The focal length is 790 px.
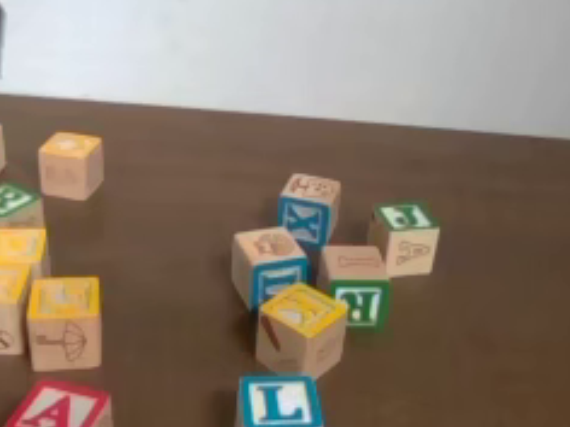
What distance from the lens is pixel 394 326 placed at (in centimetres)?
40.3

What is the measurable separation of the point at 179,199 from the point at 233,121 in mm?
131

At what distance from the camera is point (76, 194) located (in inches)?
19.23

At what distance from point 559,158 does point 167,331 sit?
36.6 centimetres

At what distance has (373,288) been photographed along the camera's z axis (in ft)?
1.270

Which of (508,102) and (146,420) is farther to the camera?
(508,102)

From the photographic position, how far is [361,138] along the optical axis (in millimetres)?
607

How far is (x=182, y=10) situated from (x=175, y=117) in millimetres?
81

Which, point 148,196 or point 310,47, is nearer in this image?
point 148,196

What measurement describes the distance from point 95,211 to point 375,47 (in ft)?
0.853

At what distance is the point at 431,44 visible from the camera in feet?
1.988

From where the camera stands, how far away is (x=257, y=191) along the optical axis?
1.695 ft

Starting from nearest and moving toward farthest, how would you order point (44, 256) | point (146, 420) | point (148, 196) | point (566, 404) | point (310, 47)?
point (146, 420) < point (566, 404) < point (44, 256) < point (148, 196) < point (310, 47)

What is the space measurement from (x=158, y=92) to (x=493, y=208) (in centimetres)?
27.8

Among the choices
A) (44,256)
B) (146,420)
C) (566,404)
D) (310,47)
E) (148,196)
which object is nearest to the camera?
(146,420)

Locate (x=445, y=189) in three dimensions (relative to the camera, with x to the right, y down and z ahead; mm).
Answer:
(111, -17, 545)

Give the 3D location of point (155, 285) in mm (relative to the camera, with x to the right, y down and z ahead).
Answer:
(-69, 38, 417)

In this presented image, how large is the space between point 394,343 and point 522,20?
1.055 feet

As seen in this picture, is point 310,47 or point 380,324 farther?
point 310,47

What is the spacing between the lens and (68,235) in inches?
17.82

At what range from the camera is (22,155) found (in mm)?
535

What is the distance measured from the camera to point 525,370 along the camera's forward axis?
1.253 feet

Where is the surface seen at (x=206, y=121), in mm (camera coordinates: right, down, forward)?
(-61, -71, 609)
